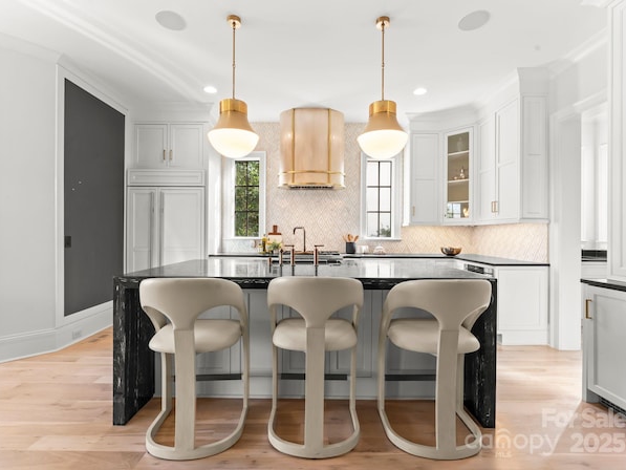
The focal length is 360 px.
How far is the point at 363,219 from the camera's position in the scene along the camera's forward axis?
5419 mm

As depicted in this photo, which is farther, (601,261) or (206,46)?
(601,261)

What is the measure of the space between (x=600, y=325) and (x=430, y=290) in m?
1.46

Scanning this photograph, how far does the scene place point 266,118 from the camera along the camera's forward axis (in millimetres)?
5273

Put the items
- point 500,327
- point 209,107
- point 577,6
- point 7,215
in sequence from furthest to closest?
point 209,107 > point 500,327 > point 7,215 > point 577,6

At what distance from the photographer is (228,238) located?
215 inches

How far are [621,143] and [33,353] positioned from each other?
194 inches

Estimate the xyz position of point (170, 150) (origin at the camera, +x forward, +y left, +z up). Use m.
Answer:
(4.82, 1.88, 1.11)

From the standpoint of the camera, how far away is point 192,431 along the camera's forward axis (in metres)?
1.84

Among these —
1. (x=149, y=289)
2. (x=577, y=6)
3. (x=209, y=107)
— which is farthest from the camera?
(x=209, y=107)

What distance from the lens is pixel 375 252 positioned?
17.3 ft

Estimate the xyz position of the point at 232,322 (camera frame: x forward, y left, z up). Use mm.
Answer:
(2148, 475, -515)

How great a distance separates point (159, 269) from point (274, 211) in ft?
10.0

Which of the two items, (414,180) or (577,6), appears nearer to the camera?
(577,6)

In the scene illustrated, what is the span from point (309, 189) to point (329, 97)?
140 cm

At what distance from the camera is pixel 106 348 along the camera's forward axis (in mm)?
3534

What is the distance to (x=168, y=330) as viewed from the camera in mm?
2017

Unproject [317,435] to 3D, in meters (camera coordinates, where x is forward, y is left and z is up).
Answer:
(1.81, -0.02, -1.00)

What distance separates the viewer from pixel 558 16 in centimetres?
283

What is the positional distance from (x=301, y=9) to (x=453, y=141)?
2920mm

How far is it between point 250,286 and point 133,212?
332 cm

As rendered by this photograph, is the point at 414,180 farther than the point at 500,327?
Yes

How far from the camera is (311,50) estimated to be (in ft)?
11.1
